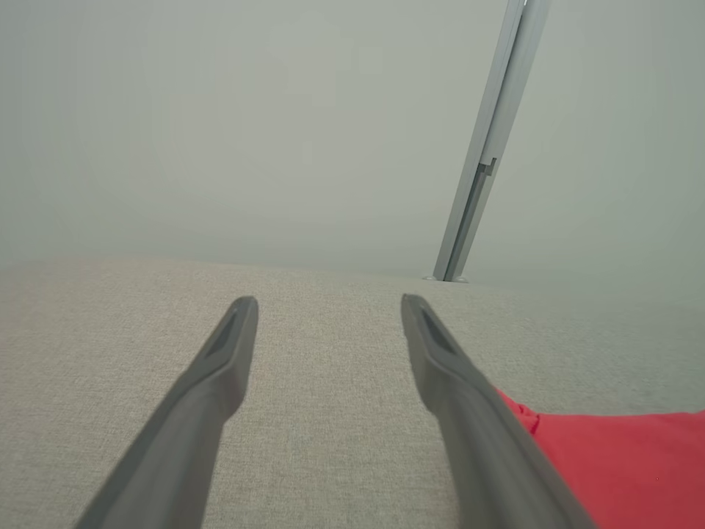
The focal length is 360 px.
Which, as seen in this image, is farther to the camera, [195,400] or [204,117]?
[204,117]

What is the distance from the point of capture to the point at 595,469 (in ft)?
0.612

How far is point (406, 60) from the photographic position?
61.9 centimetres

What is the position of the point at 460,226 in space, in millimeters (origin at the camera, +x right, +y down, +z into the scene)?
(230, -79, 778)

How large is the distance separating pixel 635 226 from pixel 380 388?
2.706 ft

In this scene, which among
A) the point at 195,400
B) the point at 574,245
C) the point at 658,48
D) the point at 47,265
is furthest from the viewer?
the point at 574,245

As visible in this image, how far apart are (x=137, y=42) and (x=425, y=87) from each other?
470 mm

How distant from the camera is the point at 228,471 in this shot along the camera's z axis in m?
0.197

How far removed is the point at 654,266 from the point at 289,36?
92.9cm

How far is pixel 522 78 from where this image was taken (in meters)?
0.661

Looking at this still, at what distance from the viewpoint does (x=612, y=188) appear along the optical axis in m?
0.766

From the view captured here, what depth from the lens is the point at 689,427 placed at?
0.215 meters

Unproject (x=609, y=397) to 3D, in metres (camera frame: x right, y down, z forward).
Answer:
(0.216, 0.112, 0.301)

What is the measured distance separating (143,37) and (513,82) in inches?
24.50

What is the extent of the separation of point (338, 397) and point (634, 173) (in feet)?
2.694

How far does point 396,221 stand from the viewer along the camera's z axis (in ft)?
2.416

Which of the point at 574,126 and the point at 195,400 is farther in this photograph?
the point at 574,126

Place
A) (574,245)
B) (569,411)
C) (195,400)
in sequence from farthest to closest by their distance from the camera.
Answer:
(574,245)
(569,411)
(195,400)

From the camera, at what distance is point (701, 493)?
183 millimetres

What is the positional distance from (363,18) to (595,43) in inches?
16.43

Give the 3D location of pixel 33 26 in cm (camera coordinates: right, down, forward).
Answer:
(-47.8, -36.0, 50.9)

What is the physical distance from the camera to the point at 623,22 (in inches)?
25.13

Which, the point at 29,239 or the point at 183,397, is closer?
the point at 183,397
